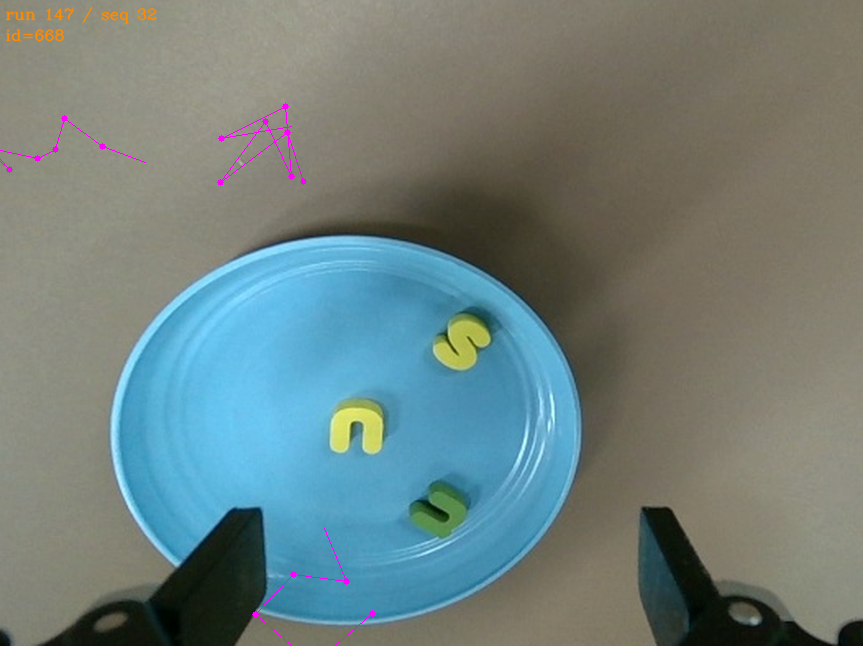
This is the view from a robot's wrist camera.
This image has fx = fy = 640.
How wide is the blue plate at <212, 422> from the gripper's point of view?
The blue plate at <212, 422> has a width of 19.5 cm.
